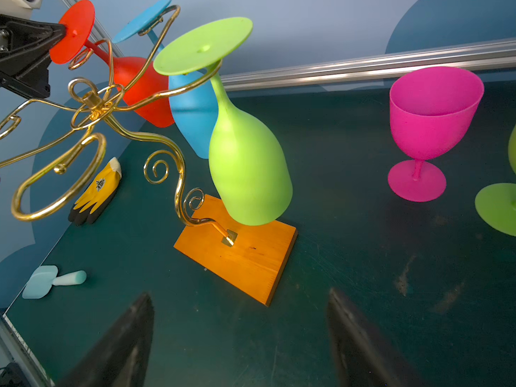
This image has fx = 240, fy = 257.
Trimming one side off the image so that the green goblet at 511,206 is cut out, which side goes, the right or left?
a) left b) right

b

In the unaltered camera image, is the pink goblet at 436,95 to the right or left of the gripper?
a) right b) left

a

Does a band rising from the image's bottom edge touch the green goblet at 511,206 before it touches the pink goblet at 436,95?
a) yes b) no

a

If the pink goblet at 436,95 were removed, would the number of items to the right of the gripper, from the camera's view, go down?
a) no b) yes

b

